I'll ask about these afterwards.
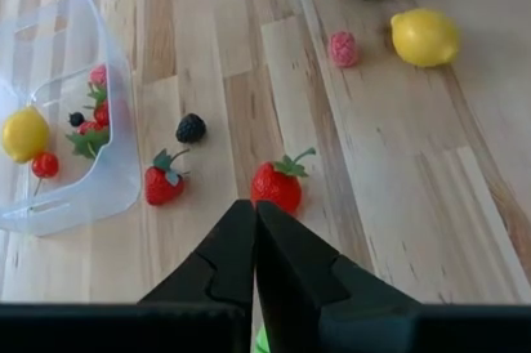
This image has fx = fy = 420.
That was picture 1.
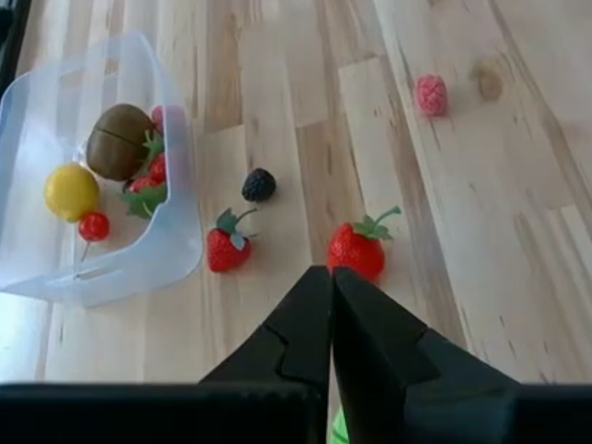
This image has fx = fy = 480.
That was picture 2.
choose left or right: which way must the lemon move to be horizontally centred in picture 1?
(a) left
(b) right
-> (a)
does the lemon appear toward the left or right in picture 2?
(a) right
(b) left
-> (b)
